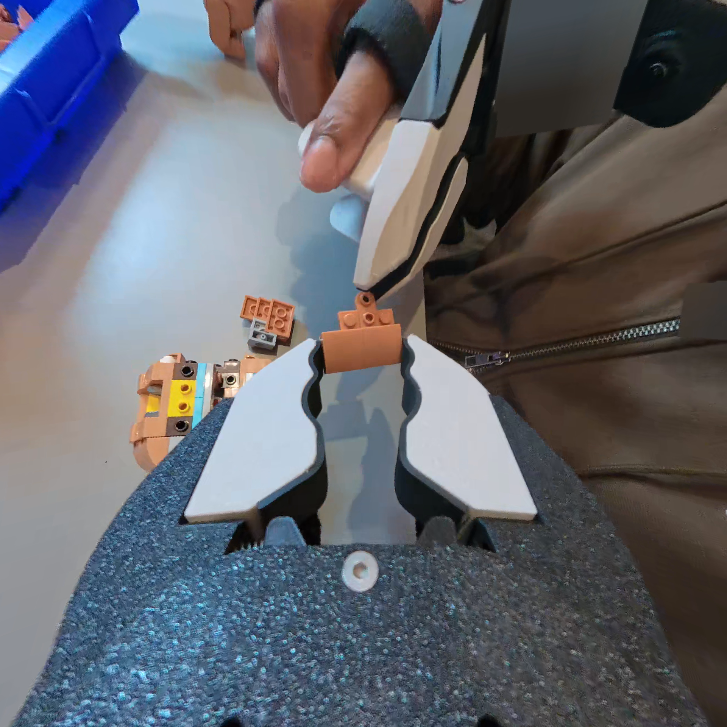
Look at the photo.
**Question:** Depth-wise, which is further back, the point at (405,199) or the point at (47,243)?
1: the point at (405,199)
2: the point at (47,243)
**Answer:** 2

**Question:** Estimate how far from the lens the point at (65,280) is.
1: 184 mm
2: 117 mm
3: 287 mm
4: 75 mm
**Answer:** 1

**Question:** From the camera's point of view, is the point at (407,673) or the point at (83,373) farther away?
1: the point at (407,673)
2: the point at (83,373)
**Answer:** 2

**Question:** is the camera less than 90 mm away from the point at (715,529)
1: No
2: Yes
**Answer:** 1

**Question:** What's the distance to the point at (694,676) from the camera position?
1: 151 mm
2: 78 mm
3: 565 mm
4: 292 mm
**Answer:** 1

